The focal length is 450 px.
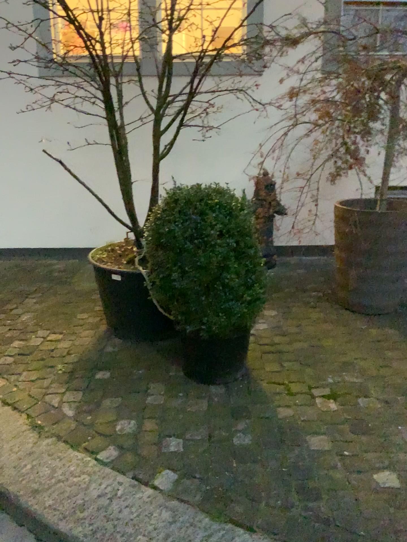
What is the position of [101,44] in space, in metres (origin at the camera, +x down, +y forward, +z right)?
(-0.97, 1.98, -0.44)

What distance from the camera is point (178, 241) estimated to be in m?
2.05

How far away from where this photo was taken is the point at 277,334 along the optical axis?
2.90 meters

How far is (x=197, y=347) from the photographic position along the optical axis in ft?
7.48

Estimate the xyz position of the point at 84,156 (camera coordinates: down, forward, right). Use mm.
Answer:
(-1045, 4324, -1135)

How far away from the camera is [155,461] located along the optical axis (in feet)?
5.91

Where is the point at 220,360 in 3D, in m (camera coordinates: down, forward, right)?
(0.49, 2.30, 0.09)

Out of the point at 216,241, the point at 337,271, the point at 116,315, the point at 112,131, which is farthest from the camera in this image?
the point at 337,271

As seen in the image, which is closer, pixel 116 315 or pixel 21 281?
pixel 116 315

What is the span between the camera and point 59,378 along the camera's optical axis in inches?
94.1

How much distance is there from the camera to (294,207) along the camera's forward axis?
286 cm

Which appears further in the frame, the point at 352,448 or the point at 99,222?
the point at 99,222

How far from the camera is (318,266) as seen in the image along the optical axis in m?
3.83

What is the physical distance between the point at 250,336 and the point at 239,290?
2.65ft

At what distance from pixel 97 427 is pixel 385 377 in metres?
1.50

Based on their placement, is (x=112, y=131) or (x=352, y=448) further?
(x=112, y=131)

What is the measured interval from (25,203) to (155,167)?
8.21 ft

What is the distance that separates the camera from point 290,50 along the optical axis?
100 inches

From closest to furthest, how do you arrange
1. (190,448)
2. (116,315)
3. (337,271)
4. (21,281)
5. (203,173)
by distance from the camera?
(190,448) < (116,315) < (337,271) < (21,281) < (203,173)

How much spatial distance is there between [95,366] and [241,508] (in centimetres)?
122

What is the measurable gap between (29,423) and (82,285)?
6.04ft

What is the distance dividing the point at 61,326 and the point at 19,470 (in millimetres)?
1328

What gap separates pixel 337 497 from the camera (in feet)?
5.33
